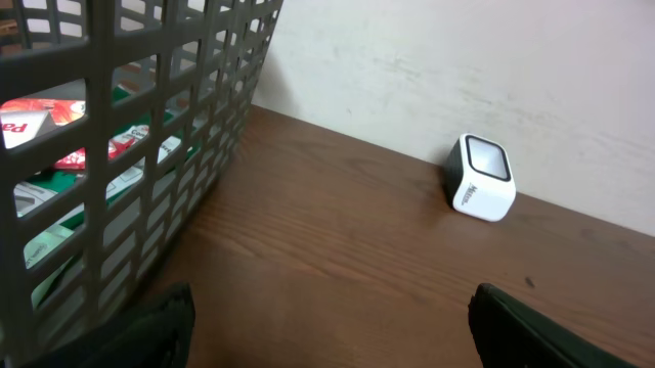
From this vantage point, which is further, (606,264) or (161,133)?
(606,264)

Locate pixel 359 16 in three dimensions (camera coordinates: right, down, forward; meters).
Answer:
(0.045, -0.262, 0.518)

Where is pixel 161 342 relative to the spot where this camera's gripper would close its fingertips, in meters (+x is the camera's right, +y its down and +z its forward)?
(-0.041, 0.005, -0.015)

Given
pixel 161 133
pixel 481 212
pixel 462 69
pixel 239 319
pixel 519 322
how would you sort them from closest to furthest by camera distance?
pixel 519 322
pixel 161 133
pixel 239 319
pixel 481 212
pixel 462 69

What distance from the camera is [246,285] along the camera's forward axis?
28.5 centimetres

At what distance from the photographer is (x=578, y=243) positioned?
55.3 cm

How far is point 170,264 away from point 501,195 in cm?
44.4

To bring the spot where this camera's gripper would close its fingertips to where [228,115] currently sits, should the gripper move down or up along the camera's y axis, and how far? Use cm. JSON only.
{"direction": "up", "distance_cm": 9.3}

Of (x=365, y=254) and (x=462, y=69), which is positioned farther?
(x=462, y=69)

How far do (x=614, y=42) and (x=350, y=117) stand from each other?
42.5 centimetres

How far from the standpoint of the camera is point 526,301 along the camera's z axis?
0.386 meters

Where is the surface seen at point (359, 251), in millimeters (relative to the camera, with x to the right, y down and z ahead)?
(32, 74, 365)

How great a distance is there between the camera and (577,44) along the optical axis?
0.513 m

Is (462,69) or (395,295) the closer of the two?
(395,295)

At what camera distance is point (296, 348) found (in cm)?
25.3

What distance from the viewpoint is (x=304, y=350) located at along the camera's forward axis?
9.99 inches

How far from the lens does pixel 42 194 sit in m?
0.238

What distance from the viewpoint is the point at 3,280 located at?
0.094m

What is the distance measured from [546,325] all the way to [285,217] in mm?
321

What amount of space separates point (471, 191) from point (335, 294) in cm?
28.7

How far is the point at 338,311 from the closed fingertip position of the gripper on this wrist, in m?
0.213

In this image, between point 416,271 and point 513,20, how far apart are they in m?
0.416

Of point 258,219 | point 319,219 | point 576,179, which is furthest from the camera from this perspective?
point 576,179

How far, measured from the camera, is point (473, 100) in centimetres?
57.1

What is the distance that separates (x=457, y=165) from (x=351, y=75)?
0.756ft

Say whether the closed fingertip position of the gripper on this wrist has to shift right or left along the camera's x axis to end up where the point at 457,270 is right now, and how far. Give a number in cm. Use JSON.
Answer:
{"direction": "right", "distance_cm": 15.2}

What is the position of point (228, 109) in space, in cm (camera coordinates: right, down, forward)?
(-8.5, -6.2, 27.6)
